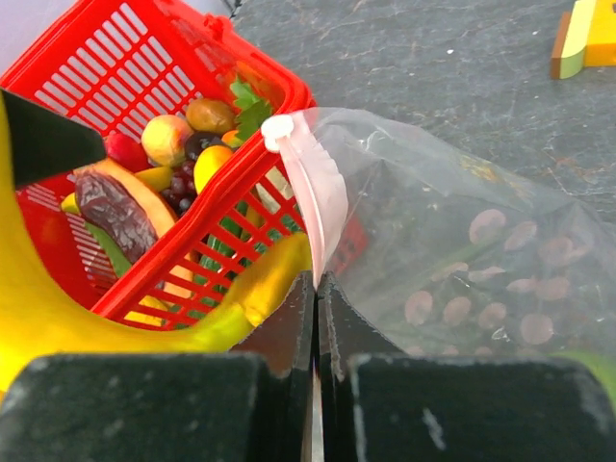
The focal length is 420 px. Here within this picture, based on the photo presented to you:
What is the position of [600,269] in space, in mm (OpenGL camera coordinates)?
(255, -33, -351)

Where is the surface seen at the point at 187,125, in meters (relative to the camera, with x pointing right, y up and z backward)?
(-0.174, 0.152, -0.607)

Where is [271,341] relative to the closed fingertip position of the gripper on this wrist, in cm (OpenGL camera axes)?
(-1.1, -0.5, 6.4)

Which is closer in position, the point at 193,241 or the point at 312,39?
the point at 193,241

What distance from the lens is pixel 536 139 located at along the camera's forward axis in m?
0.43

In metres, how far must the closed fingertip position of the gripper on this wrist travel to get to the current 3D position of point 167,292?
0.19

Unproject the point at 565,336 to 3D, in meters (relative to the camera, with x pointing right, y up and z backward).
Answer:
(0.216, -0.088, -0.339)

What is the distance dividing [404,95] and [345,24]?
0.658ft

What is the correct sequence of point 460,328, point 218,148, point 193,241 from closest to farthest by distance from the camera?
point 193,241
point 460,328
point 218,148

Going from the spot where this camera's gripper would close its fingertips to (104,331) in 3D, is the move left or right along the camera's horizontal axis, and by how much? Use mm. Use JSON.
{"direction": "left", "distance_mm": 66}

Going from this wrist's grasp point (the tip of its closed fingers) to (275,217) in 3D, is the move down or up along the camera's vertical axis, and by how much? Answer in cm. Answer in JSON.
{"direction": "up", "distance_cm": 2.8}

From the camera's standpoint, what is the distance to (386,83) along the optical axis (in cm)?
55.7

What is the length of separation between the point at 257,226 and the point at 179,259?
7.5 cm

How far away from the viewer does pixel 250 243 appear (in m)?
0.32

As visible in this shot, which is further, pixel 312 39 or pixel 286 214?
pixel 312 39

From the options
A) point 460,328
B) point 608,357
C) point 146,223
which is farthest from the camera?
point 146,223

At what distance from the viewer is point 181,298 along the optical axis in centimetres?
31.0

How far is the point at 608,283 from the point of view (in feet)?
1.12

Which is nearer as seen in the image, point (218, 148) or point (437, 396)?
point (437, 396)

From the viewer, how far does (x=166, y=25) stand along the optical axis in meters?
0.56

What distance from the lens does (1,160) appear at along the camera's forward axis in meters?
0.13

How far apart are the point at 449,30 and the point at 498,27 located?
0.205 feet

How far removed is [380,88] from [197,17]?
27.6 centimetres

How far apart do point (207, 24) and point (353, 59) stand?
318 mm

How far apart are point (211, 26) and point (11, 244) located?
0.883 ft

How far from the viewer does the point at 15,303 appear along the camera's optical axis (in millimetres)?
117

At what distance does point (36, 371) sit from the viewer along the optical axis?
1.36 inches
